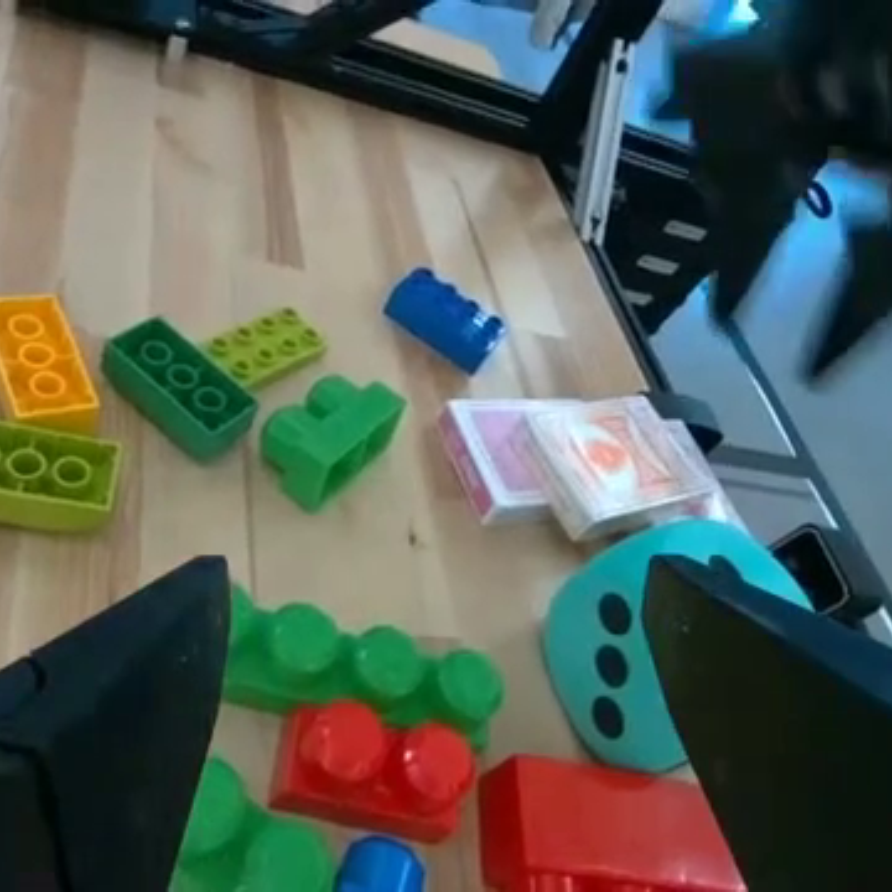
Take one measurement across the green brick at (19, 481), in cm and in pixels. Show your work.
Real size ≈ 3.7 cm
Endpoints: (11, 525), (29, 430)
Apparent size = √((29 − 11)² + (525 − 430)²) = 97 px
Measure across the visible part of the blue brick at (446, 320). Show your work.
Real size ≈ 6.3 cm
Endpoints: (398, 287), (490, 350)
Apparent size = √((490 − 398)² + (350 − 287)²) = 112 px
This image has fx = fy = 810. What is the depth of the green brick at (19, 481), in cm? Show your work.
Distance = focal length × real size ÷ apparent size = 810 × 3.7 ÷ 97 = 30.9 cm
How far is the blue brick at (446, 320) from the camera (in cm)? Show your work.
Distance = focal length × real size ÷ apparent size = 810 × 6.3 ÷ 112 = 45.6 cm
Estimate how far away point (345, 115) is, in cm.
59.2
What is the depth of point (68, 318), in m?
0.372
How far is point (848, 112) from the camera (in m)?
0.266
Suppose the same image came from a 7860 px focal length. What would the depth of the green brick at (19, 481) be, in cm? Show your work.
Distance = focal length × real size ÷ apparent size = 7860 × 3.7 ÷ 97 = 299.8 cm
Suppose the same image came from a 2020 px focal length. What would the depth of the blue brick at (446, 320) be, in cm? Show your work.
Distance = focal length × real size ÷ apparent size = 2020 × 6.3 ÷ 112 = 113.6 cm
